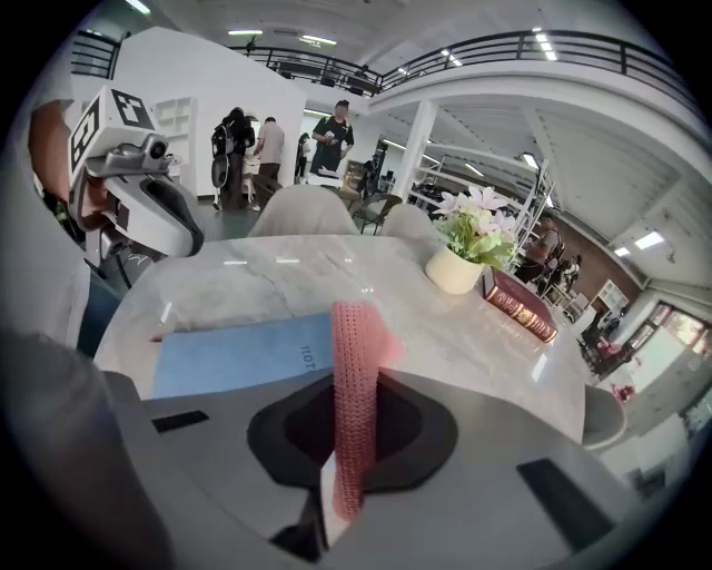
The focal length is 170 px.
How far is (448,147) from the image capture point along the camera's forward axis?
191.2cm

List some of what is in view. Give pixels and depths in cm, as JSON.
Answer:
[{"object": "pink cloth", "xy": [356, 369], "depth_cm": 7.2}]

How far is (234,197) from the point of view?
2070mm

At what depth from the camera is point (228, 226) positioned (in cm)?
183.8

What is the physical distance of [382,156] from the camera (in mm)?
4240

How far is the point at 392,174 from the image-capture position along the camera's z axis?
14.775 ft

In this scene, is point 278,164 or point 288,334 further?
point 278,164

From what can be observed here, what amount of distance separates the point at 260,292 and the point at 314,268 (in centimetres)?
9.9

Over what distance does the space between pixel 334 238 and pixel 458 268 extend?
0.28m

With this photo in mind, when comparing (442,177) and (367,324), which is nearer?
(367,324)

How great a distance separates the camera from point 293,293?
0.756ft

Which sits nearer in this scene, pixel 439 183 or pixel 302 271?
pixel 302 271

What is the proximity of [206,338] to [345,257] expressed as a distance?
26.8 centimetres

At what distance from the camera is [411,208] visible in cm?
76.5

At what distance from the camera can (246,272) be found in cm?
23.8

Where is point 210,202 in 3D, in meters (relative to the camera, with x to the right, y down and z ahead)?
(-2.726, -1.483, 2.309)

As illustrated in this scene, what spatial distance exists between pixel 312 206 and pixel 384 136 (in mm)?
5482

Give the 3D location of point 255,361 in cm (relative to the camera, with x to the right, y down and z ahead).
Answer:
(-9.9, 7.6, 13.7)
